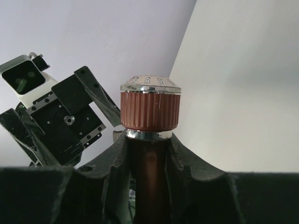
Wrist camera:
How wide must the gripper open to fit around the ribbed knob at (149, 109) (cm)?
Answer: I'd estimate 3.7 centimeters.
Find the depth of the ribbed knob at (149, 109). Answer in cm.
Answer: It's 10.5 centimeters away.
